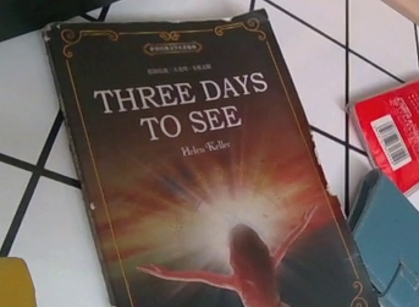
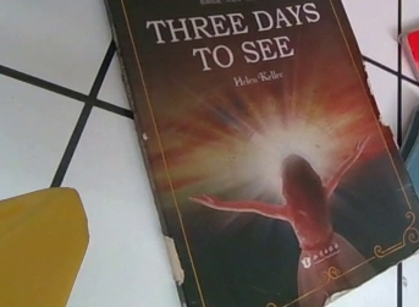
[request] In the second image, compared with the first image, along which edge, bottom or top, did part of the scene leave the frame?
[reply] top
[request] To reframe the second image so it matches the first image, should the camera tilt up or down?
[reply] up
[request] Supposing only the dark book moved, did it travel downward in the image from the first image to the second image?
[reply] no
